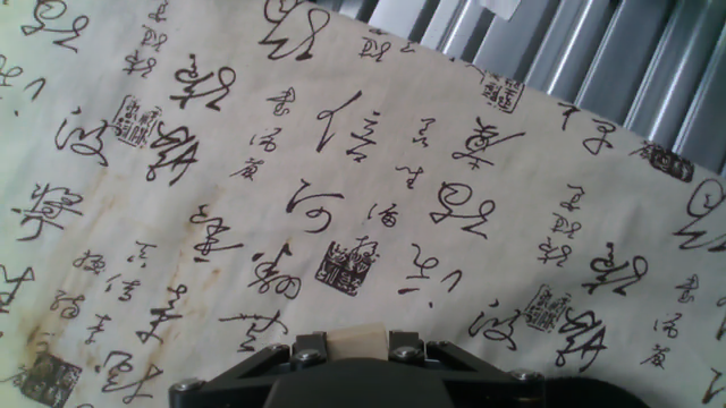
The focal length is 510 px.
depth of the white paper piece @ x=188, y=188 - 34.7 cm
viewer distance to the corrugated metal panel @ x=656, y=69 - 36.9 cm
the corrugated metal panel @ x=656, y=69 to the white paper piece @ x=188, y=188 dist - 33.9 cm
